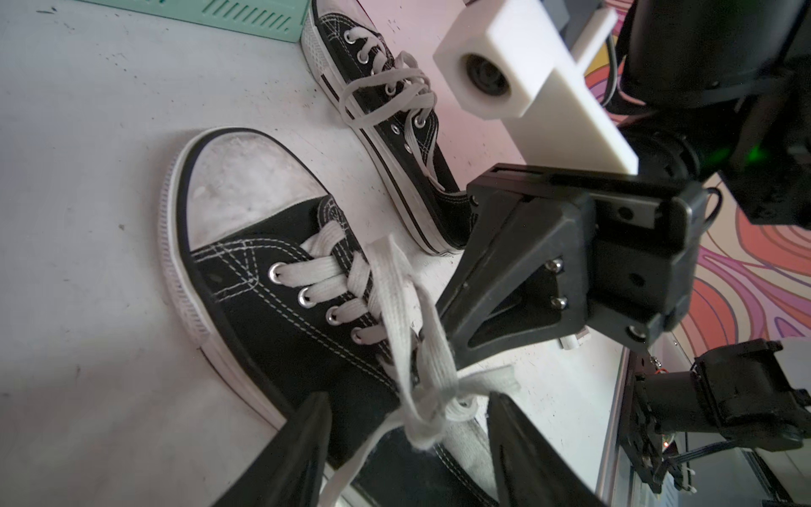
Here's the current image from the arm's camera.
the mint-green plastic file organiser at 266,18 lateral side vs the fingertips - left
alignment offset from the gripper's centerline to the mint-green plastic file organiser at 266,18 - 0.104 m to the left, 0.136 m up
